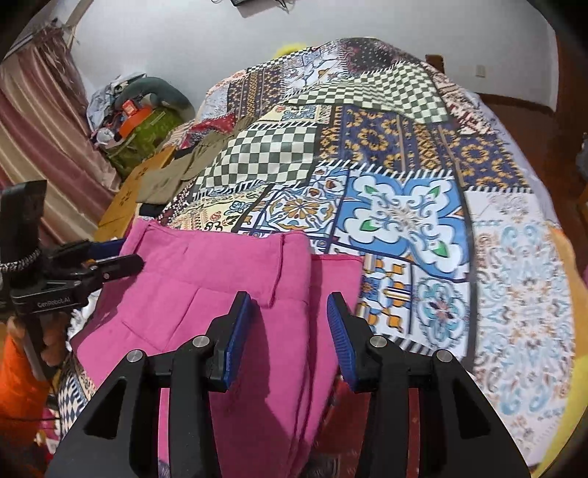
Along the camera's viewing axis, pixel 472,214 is 6.4 inches out.
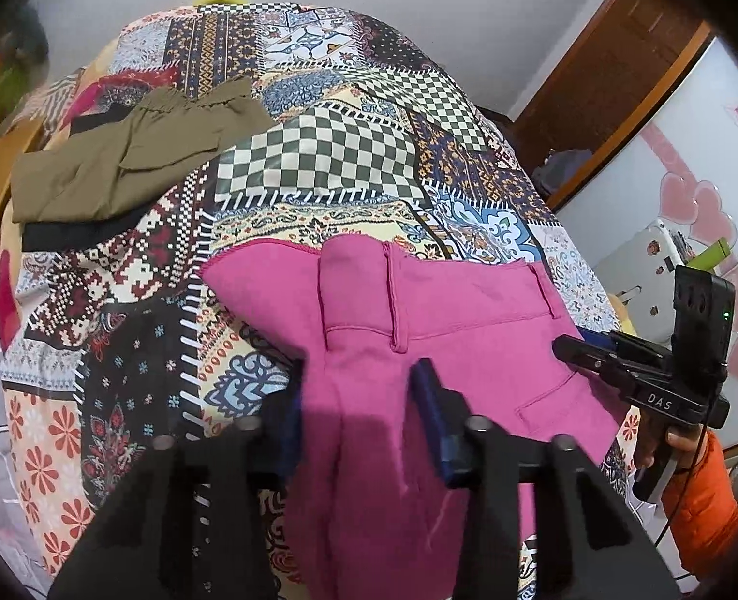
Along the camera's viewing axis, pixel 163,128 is 9.4 inches out.
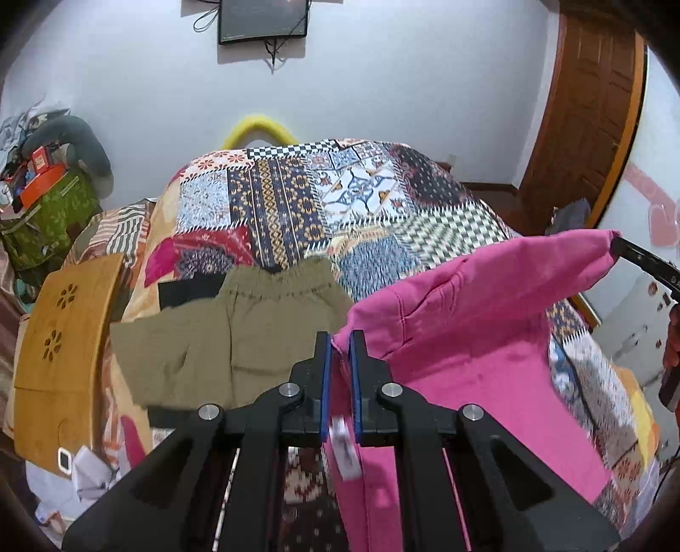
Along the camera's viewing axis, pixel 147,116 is 33.0 inches out.
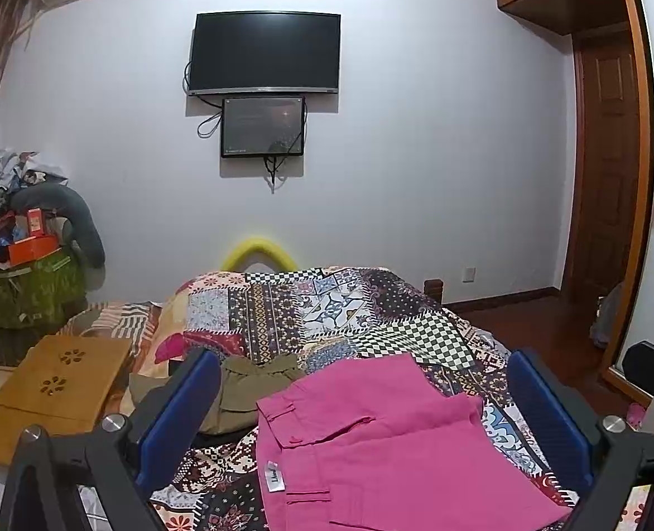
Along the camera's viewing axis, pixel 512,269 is 84.2 inches out.
